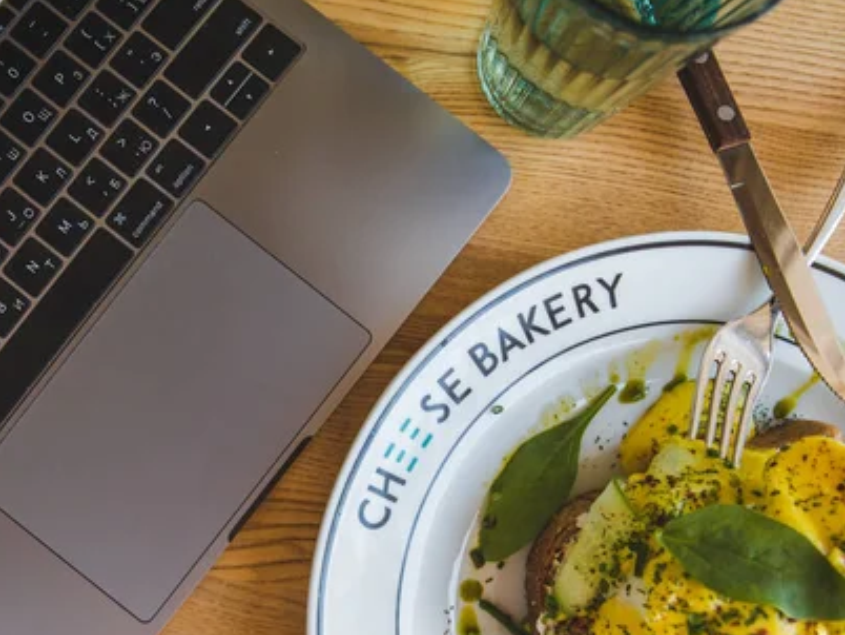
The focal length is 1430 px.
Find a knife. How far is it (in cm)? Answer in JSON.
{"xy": [766, 223], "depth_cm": 53.4}
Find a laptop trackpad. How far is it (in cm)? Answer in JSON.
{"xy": [173, 411], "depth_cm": 52.6}
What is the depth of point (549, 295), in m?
0.531
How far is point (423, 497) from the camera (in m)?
0.537
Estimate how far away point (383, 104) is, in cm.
52.8
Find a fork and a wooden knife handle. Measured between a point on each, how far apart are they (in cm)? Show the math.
Fork: pixel (757, 326), depth ≈ 53.8 cm
Wooden knife handle: pixel (713, 101), depth ≈ 53.8 cm
Gap across the image ≈ 8.6 cm
Depth gap = 53.8 − 53.8 = 0.0 cm
Distance = √(gap across the image² + depth gap²) = √(8.6² + 0.0²) = 8.6 cm
